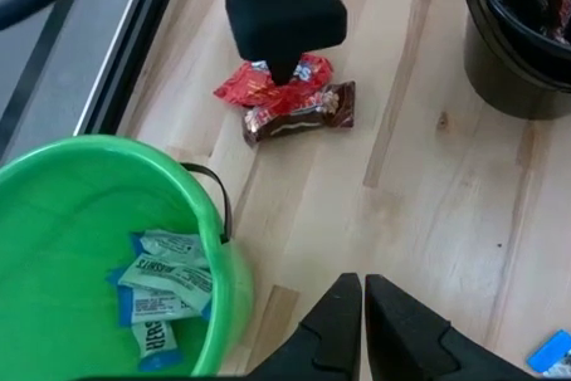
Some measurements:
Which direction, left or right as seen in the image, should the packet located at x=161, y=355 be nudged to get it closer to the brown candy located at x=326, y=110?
right
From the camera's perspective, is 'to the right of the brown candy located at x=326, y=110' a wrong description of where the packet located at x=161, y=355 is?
yes
